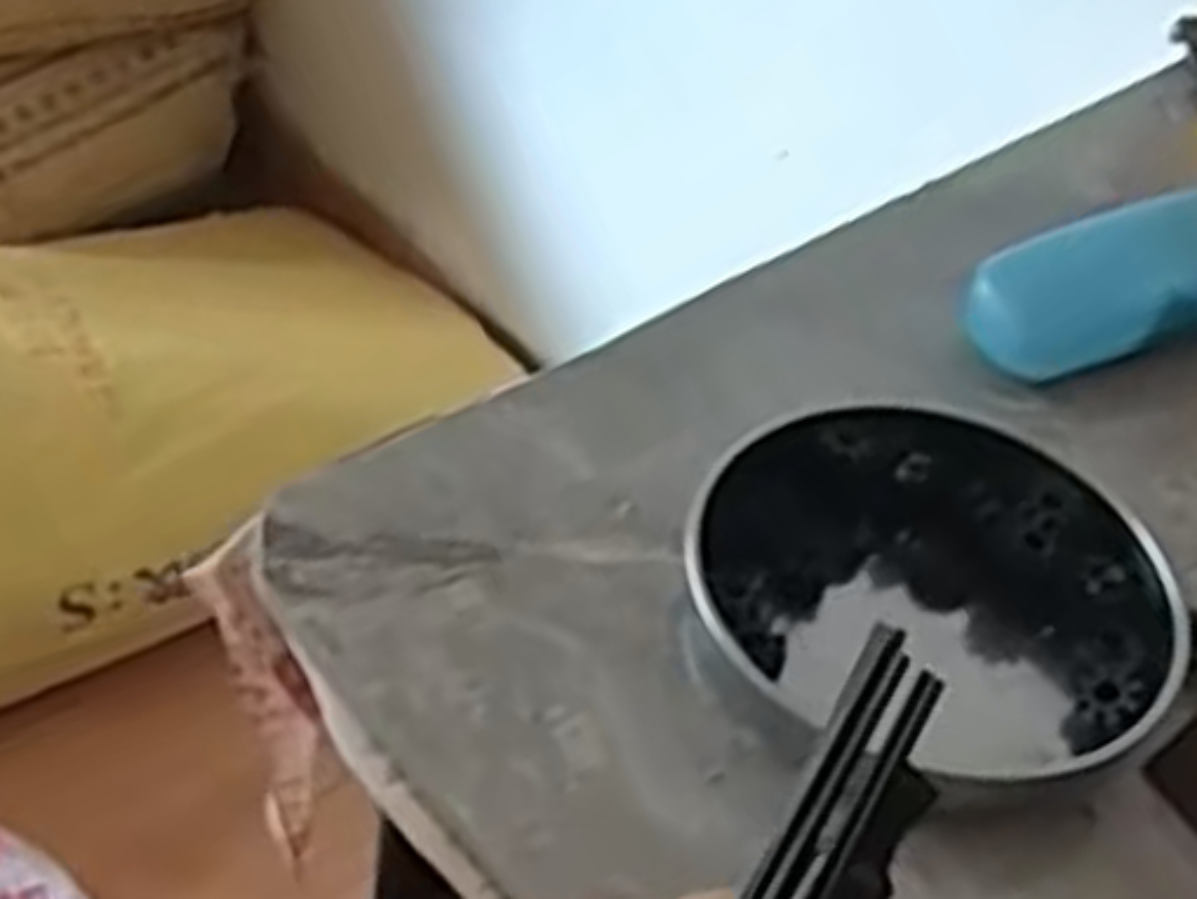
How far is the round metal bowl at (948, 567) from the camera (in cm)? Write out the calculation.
Endpoints: (687, 602), (1187, 605)
Actual span ~ 14.6 cm
Apparent span = sqrt((1187 - 687)**2 + (605 - 602)**2) = 500 px
Focal length ~ 1700 px
Depth = focal length * actual span / apparent span = 1700 * 14.6 / 500 = 49.6 cm
